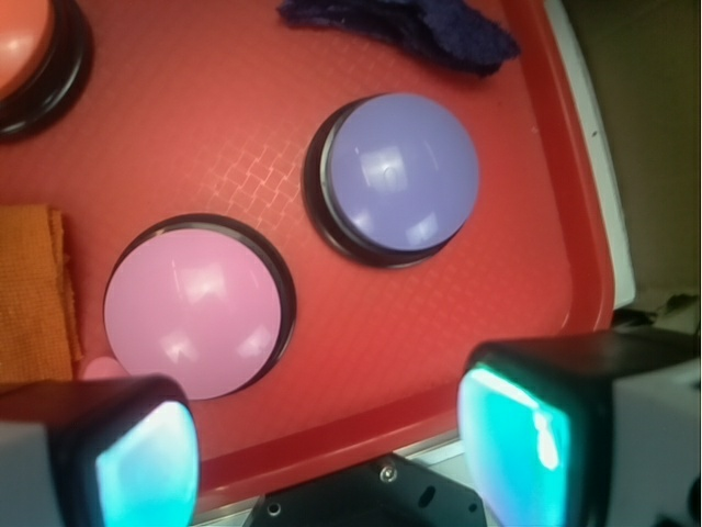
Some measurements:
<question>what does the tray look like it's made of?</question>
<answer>it looks like molded plastic with a textured surface.</answer>
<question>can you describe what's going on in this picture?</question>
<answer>a red tray holds a few round dome-shaped buttons with black bases, in pink, lavender-blue and orange. there's a folded orange cloth on the left and a dark blue cloth near the top. the gripper's two fingers, with glowing cyan tips, show at the bottom.</answer>
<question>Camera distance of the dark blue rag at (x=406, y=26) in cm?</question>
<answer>18 cm.</answer>
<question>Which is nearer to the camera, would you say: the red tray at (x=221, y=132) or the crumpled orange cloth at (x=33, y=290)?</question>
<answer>The crumpled orange cloth.</answer>
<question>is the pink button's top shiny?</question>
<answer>yes, it's reflecting light</answer>
